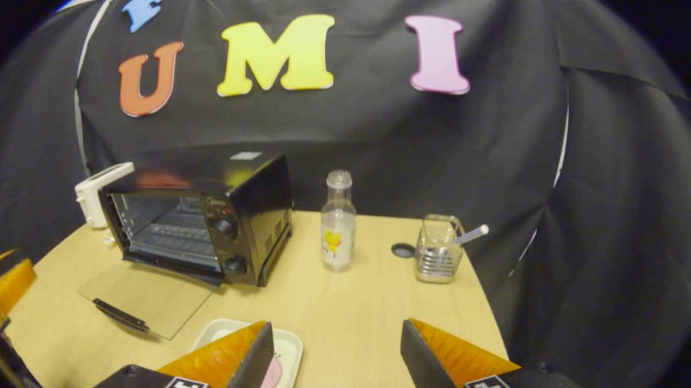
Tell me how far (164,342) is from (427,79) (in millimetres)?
867

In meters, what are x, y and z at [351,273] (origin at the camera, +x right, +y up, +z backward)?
(0.012, -0.173, -0.474)

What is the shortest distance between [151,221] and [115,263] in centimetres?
15.5

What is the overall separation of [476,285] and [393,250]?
0.205 meters

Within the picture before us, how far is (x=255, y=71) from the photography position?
0.646 meters

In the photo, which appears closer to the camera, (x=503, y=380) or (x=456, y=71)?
(x=503, y=380)

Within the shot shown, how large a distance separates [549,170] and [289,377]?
0.959 metres

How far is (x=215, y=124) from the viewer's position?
70.9cm

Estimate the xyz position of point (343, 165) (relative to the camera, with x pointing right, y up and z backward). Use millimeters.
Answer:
(-4, 96, -745)

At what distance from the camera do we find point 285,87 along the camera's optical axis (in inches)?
26.14

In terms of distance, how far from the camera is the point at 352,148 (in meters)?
0.725

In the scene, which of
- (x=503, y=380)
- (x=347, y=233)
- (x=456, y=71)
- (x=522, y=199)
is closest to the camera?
(x=503, y=380)

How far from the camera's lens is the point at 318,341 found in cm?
30.1

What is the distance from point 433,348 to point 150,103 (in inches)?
40.48

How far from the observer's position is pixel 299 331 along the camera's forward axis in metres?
0.317

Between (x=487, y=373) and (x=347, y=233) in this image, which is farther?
(x=347, y=233)

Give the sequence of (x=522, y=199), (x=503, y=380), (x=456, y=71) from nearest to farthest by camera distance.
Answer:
(x=503, y=380) < (x=456, y=71) < (x=522, y=199)

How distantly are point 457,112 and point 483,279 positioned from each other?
2.401 ft

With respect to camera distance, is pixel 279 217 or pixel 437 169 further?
pixel 437 169

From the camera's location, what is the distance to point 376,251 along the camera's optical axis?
55.2 centimetres

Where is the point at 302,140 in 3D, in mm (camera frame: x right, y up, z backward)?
(-120, 178, -723)

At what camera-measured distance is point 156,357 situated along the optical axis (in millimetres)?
217

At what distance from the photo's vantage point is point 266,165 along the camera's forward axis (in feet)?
1.467
